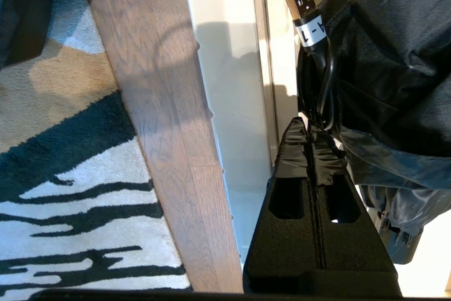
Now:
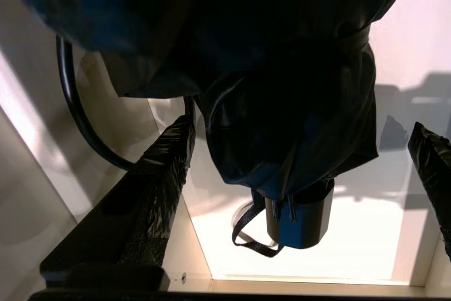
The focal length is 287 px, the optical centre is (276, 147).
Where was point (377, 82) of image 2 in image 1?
hidden
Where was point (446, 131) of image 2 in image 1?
out of view
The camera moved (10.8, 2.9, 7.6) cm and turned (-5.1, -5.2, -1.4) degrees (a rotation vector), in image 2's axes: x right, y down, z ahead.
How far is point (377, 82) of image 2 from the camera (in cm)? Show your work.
In image 1: hidden, so can't triangulate
Depth by eye: about 14.6 cm
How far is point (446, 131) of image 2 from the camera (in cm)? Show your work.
In image 1: out of view, so can't triangulate
Depth by eye: about 15.7 cm
